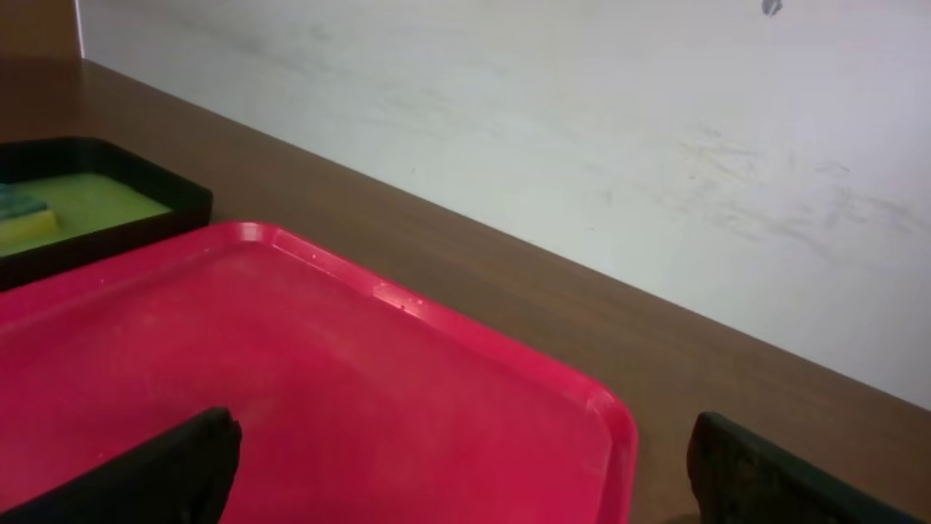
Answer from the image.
With the gripper as reference, the red tray located at <418, 422> sits to the left.
The lateral correction needed for the sponge located at <26, 217> is to the left.
The depth at the sponge located at <26, 217> is 367 mm.
The fingertips would draw level with the red tray located at <418, 422> after a forward move of 173 mm.
